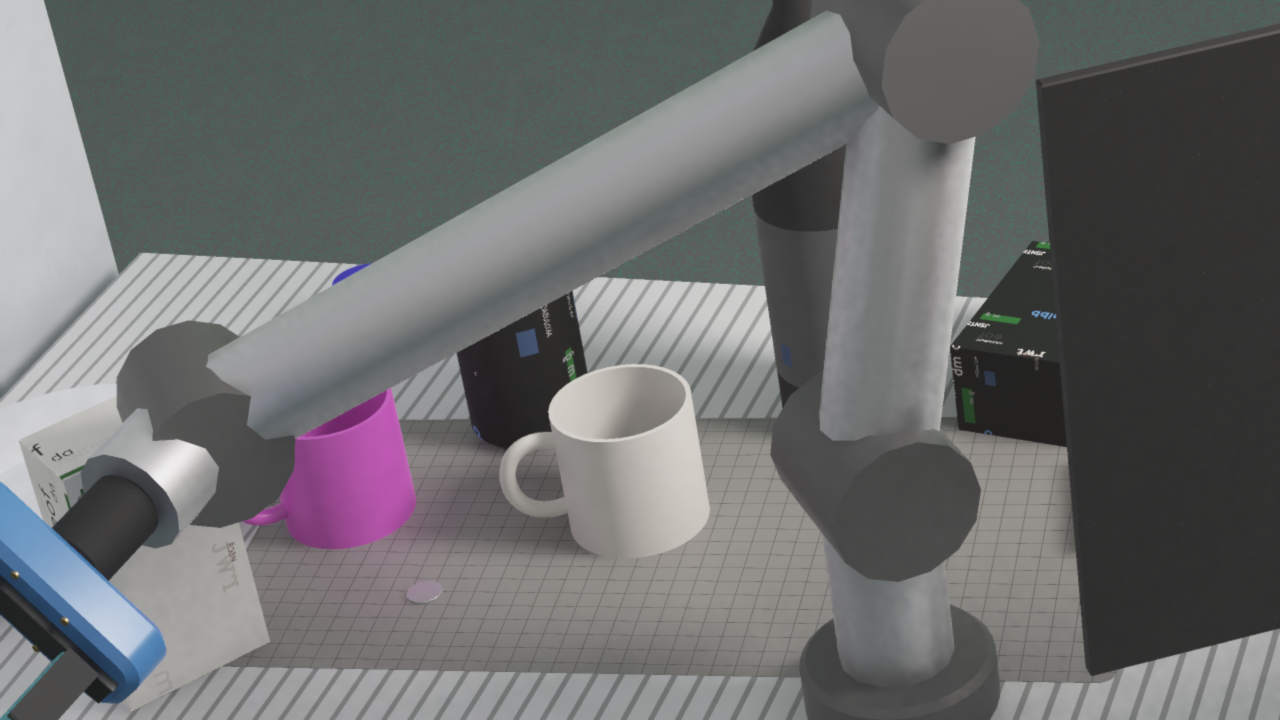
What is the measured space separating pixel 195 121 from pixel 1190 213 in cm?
268.1

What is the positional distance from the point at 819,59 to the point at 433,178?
7.353 feet

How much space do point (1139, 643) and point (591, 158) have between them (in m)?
0.364

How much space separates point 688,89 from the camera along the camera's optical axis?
1445 millimetres

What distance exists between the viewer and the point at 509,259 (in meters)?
1.470

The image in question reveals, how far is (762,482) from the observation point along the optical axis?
180.3 centimetres

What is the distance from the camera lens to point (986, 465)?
178.2 centimetres

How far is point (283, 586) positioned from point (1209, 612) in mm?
606

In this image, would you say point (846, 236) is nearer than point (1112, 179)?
No

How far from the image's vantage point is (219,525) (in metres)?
1.564

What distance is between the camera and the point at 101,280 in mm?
2208

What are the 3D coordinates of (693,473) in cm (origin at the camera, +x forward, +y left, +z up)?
(174.9, -3.2, -6.8)

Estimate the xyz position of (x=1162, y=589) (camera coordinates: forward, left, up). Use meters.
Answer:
(1.427, -0.257, -0.113)

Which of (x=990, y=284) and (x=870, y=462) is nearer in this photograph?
(x=870, y=462)

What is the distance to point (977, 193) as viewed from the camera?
337.2cm

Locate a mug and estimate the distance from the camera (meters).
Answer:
[621, 476], 1.722 meters

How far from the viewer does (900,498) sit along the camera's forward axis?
1.476 metres
